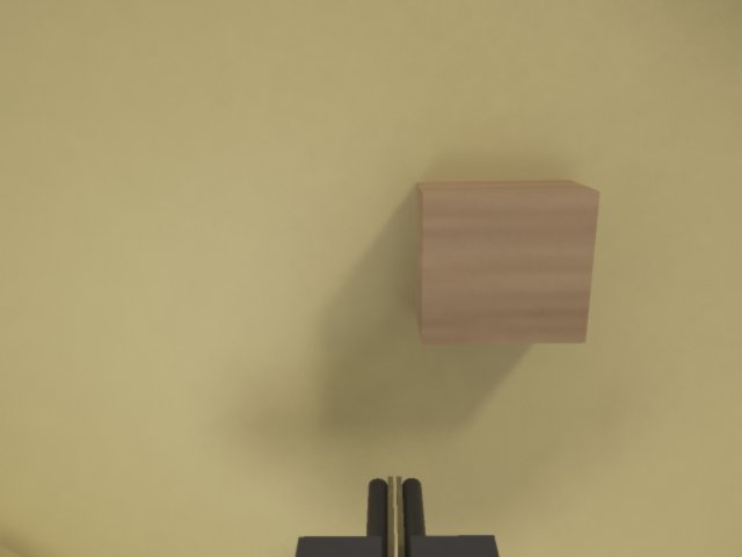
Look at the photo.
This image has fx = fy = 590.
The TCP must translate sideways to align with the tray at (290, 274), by 2 cm left.
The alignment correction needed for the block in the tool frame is 2 cm right and 6 cm up.
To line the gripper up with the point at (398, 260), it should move 0 cm right and 5 cm up.
